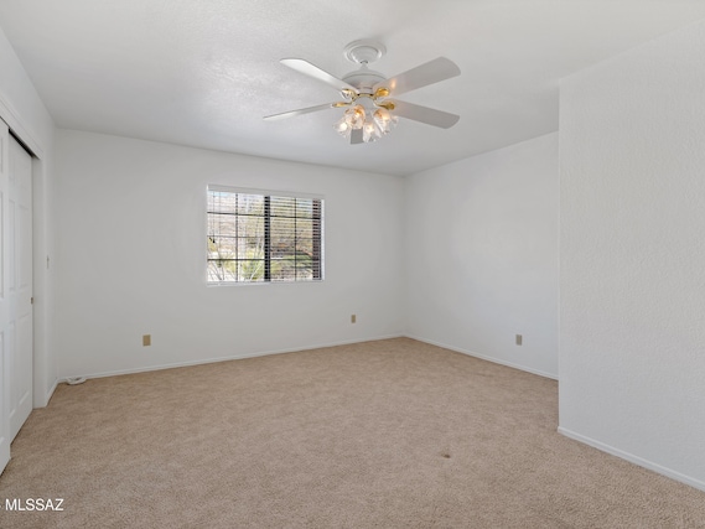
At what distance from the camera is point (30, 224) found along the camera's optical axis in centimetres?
303

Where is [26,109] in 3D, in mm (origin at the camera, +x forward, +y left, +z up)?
(2624, 2142, 1019)

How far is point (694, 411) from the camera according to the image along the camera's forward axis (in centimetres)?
207

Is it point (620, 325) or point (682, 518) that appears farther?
point (620, 325)

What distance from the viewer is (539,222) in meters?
4.07

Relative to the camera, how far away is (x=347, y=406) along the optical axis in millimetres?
3145

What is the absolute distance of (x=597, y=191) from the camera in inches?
97.4

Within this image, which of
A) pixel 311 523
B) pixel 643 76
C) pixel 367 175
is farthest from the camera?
pixel 367 175

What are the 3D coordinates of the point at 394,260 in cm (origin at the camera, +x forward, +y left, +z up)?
(581, -61, 5)

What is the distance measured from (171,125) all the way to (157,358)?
2.35 m

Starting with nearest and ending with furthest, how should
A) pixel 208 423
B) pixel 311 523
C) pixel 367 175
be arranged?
pixel 311 523 < pixel 208 423 < pixel 367 175

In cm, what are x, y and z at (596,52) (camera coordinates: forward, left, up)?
(236, -144, 125)

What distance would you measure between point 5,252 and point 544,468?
325 cm

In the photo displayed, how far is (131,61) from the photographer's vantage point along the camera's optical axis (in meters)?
2.45

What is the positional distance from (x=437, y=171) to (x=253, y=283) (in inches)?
109

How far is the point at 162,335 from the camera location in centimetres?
422

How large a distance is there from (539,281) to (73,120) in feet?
15.2

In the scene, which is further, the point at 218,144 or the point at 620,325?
the point at 218,144

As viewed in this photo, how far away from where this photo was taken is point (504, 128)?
3.72 meters

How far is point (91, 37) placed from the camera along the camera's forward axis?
220cm

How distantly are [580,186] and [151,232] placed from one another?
3903 millimetres

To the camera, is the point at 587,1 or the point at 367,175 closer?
the point at 587,1

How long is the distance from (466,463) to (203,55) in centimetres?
282
